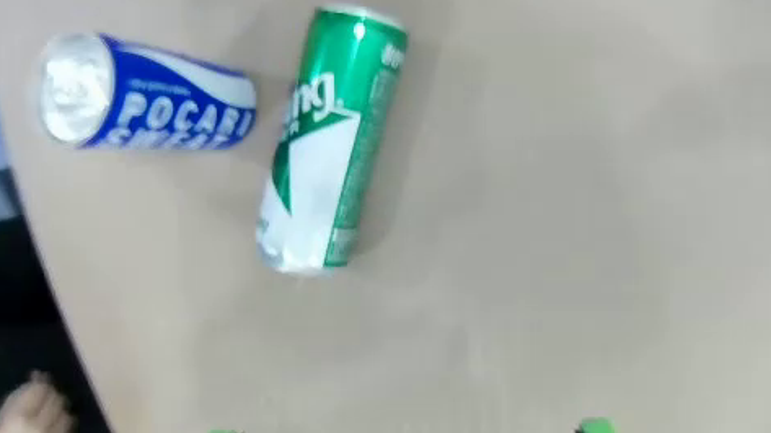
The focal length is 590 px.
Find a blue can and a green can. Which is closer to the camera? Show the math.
Blue can: at (144, 95), depth ≈ 23.2 cm
Green can: at (331, 135), depth ≈ 27.7 cm
Depths: 23.2 < 27.7
Closer to the camera: blue can
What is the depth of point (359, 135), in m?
0.282
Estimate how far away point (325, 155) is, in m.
0.280
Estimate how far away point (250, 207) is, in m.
0.346
